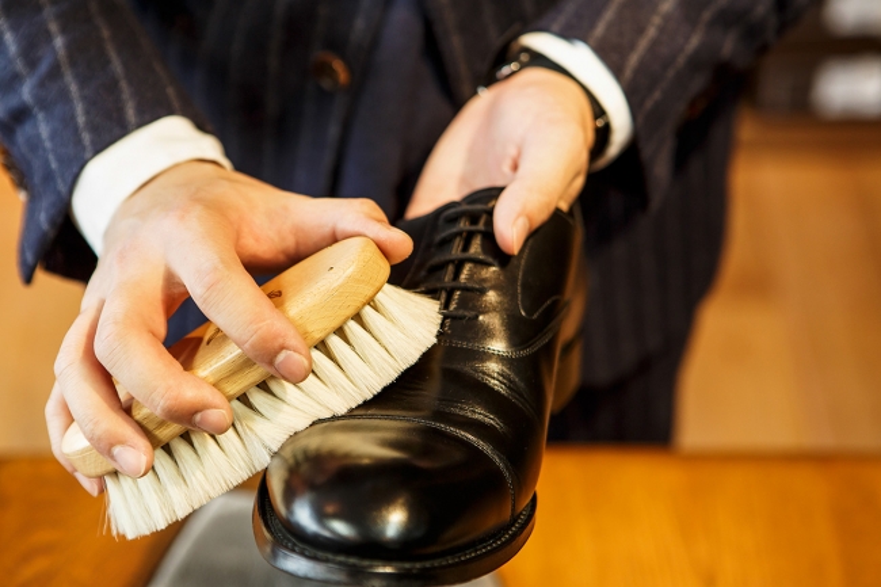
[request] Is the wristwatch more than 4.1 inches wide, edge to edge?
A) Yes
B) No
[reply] B) No
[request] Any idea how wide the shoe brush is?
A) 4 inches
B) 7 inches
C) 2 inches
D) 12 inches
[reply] C) 2 inches
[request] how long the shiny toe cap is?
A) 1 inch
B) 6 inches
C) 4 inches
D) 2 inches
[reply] C) 4 inches
